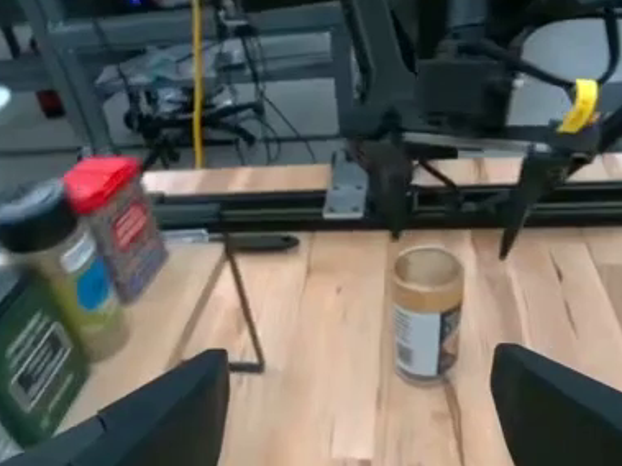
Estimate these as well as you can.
> If I'm looking through this camera, how far away is the tan-topped jar @ (427, 314)?
Roughly 16.5 inches.
> How far sideways must you move the gripper to be aligned with the tan-topped jar @ (427, 314)?
About 3.0 inches to the right.
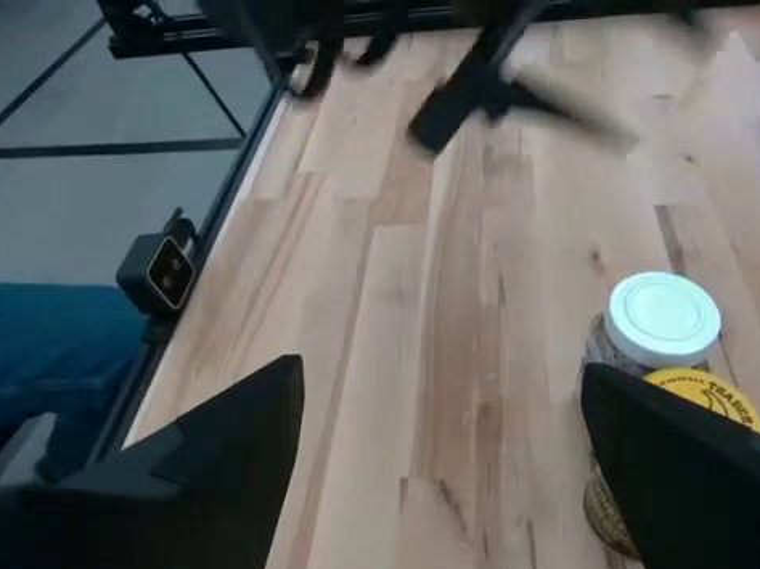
> If I'm looking through this camera, how far away is the white-capped jar @ (664, 322)?
Roughly 8.6 inches.
> How far sideways must you move the gripper to be aligned with the white-capped jar @ (664, 322)?
About 4.0 inches to the right.
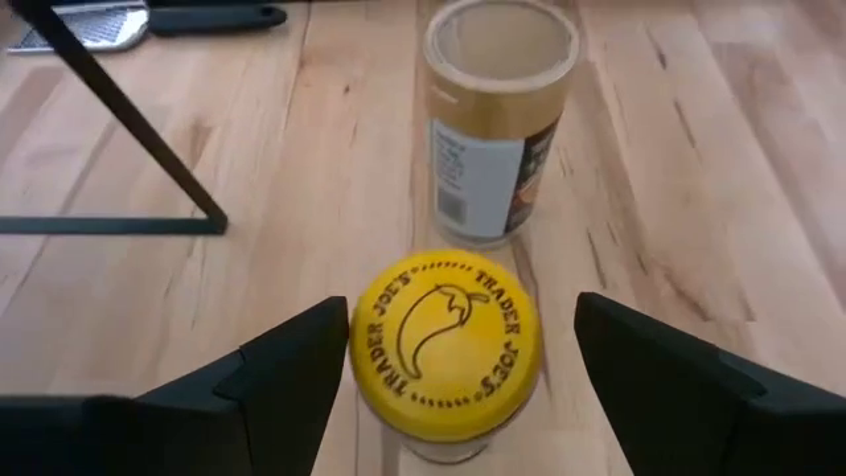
> If I'm looking through this camera, how far away is the yellow-topped jar @ (446, 347)?
Roughly 4.1 inches.
> How far sideways must you move the gripper to be aligned with the tan-topped jar @ (502, 120)?
About 0.7 inches to the right.
